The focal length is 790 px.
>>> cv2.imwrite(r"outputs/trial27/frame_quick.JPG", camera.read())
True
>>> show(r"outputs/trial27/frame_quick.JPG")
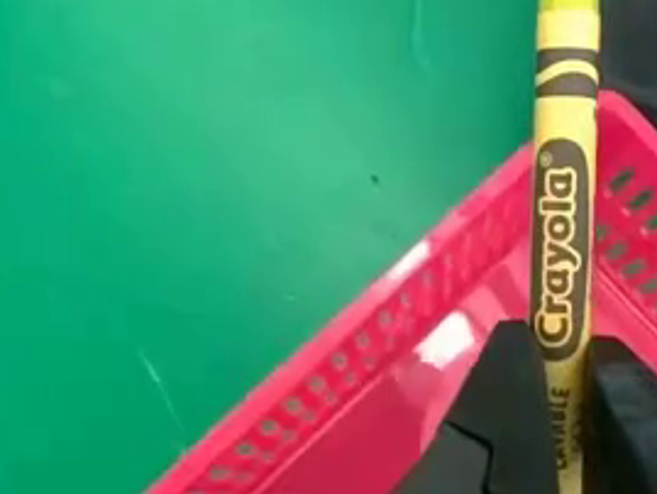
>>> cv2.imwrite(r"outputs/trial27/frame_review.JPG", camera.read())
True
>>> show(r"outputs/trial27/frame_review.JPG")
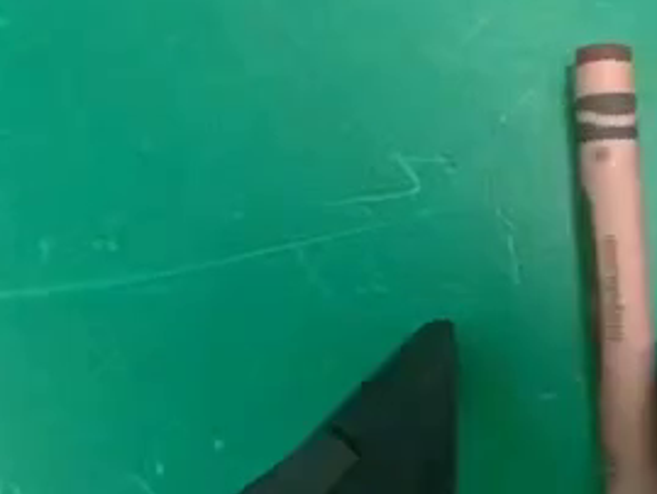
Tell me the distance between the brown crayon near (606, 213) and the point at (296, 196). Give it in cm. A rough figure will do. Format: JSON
{"answer_cm": 4}
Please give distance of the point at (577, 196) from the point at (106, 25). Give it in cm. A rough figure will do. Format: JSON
{"answer_cm": 7}
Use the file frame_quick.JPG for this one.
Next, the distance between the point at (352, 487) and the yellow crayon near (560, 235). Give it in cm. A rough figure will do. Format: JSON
{"answer_cm": 13}
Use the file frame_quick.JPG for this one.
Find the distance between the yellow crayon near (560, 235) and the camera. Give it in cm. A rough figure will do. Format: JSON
{"answer_cm": 10}
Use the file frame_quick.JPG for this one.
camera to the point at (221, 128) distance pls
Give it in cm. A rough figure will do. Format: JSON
{"answer_cm": 25}
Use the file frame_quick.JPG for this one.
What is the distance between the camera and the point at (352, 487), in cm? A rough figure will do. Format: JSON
{"answer_cm": 22}
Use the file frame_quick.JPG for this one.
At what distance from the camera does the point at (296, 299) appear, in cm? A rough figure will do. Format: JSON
{"answer_cm": 23}
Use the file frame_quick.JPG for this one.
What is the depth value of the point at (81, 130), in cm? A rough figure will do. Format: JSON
{"answer_cm": 25}
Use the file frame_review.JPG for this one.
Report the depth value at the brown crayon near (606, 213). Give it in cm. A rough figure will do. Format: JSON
{"answer_cm": 10}
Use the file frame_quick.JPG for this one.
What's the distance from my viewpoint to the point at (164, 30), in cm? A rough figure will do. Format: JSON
{"answer_cm": 26}
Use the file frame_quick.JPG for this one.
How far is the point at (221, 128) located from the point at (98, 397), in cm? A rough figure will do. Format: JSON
{"answer_cm": 8}
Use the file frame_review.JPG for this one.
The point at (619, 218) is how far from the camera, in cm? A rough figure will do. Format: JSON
{"answer_cm": 10}
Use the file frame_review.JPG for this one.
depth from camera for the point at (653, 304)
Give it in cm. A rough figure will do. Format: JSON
{"answer_cm": 10}
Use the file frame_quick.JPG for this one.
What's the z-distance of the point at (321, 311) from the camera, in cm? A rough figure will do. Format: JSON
{"answer_cm": 23}
